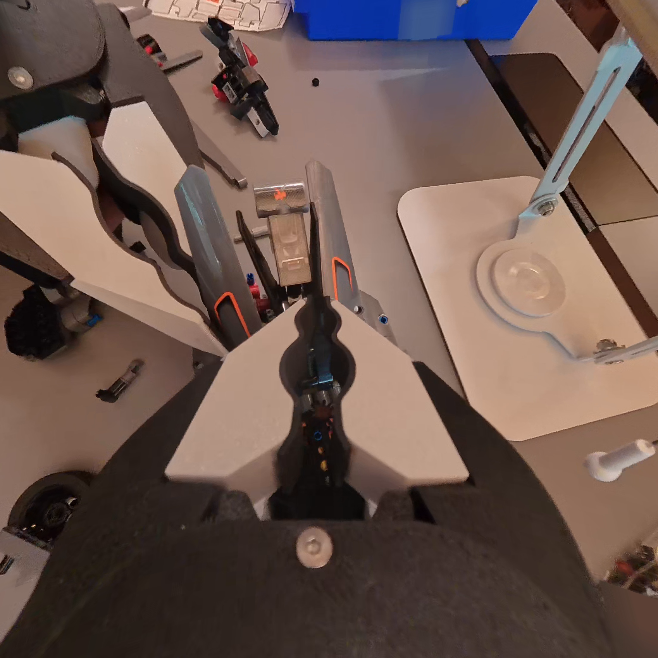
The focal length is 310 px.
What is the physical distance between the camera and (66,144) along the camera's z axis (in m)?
0.116

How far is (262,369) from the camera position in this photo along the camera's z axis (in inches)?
3.56

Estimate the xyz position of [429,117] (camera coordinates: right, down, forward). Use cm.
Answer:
(10.5, -22.5, 33.7)

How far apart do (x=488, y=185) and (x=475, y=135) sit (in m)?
0.072

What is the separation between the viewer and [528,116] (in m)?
0.357

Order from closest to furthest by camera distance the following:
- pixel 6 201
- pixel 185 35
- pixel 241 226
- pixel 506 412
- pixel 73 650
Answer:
pixel 73 650, pixel 6 201, pixel 241 226, pixel 506 412, pixel 185 35

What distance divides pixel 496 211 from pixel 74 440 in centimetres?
37.7

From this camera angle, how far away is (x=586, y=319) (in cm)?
26.3

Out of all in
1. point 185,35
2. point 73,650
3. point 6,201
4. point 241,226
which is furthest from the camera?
point 185,35

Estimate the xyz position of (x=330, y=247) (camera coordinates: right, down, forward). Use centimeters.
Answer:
(0.0, -4.0, 15.1)

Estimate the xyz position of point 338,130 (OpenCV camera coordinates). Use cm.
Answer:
(0.8, -19.9, 31.4)

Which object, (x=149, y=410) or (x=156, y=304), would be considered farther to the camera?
(x=149, y=410)

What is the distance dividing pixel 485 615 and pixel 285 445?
0.043 meters

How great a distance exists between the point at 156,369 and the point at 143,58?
6.59 inches

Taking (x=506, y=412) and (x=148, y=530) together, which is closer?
(x=148, y=530)

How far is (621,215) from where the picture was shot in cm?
31.9

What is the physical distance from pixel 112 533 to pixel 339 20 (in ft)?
1.563

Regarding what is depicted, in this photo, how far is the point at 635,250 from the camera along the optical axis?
1.000 feet

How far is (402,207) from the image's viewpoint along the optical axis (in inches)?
11.19

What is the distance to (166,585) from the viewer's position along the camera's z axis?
0.044 m

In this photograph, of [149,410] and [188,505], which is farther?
[149,410]

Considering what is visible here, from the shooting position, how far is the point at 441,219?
285mm

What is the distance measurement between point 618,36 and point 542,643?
254mm
